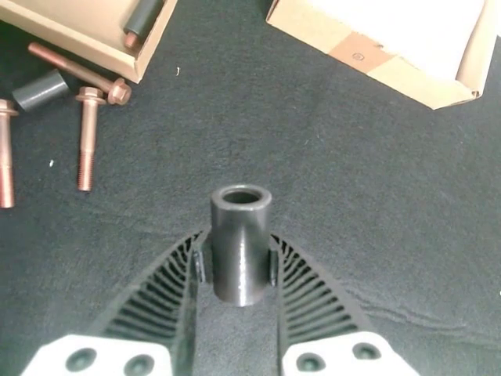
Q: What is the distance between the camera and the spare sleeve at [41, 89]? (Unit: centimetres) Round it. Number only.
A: 24
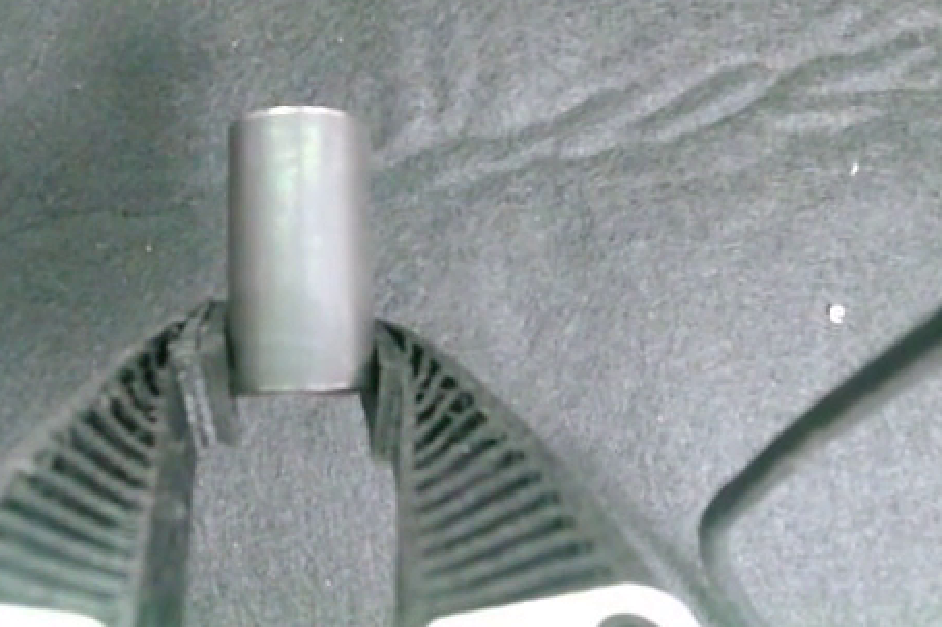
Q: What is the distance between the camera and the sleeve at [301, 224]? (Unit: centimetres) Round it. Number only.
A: 13
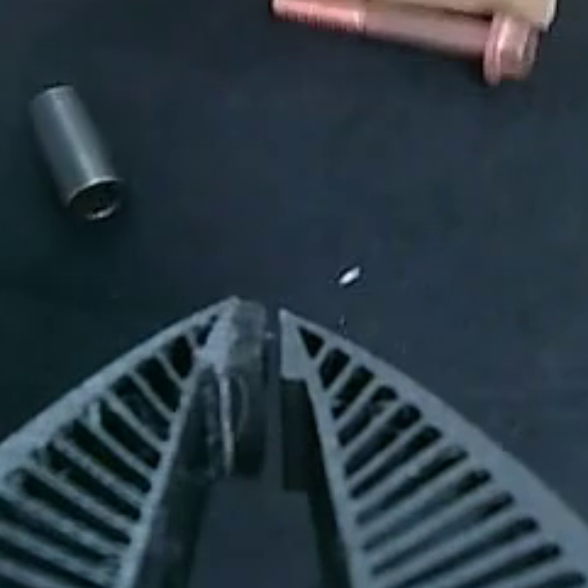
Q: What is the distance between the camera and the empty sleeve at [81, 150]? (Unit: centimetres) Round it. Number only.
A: 28
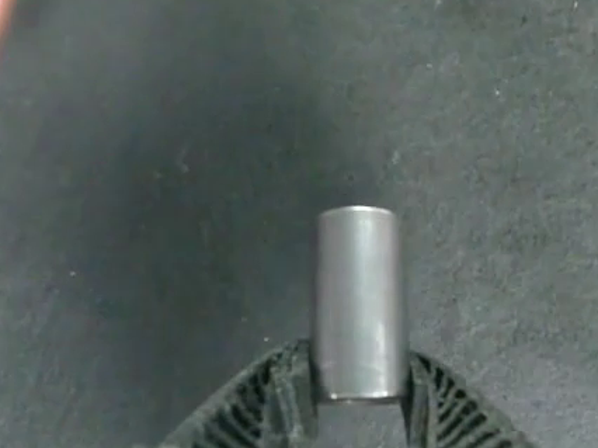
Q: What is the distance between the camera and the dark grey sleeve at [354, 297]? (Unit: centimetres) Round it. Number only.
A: 13
